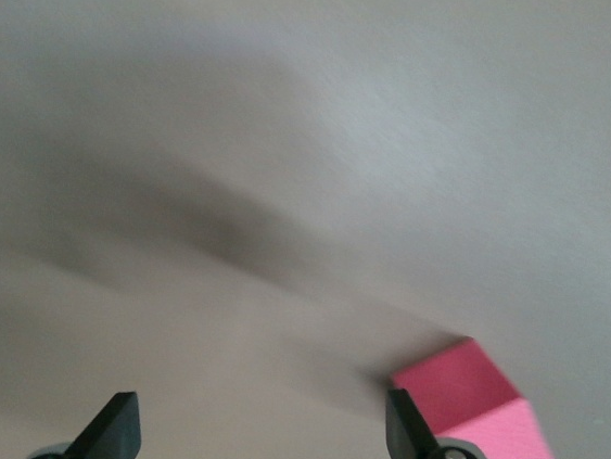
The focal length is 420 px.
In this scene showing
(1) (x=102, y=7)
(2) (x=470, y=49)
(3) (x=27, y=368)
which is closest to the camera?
(1) (x=102, y=7)

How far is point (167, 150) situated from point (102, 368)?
14.7 centimetres

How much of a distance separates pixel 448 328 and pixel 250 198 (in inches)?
6.00

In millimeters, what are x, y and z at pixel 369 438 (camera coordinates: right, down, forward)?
(45, 149, 294)

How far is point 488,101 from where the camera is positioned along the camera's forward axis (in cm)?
23.1

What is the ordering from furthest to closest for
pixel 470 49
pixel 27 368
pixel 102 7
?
1. pixel 27 368
2. pixel 470 49
3. pixel 102 7

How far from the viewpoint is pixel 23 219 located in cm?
22.8

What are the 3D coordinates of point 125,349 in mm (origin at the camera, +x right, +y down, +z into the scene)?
(-113, 76, 257)

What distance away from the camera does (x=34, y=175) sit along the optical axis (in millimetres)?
222

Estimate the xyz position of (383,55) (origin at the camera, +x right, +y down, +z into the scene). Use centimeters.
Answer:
(4.0, -8.9, 22.0)

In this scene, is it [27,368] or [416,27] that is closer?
[416,27]

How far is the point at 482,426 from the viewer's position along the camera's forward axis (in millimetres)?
224

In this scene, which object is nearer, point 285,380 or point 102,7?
point 102,7

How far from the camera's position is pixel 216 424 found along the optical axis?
280 mm

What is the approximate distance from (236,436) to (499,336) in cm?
19.0

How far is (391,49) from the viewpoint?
21.9 centimetres

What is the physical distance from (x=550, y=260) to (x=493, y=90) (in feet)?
0.37

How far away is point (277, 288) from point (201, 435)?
0.404ft

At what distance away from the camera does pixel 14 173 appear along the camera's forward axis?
22.1cm

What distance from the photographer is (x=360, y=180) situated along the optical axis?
238 mm

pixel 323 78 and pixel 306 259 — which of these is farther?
pixel 306 259

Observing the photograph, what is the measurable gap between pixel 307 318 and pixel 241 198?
0.282 ft

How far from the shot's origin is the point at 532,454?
0.23m
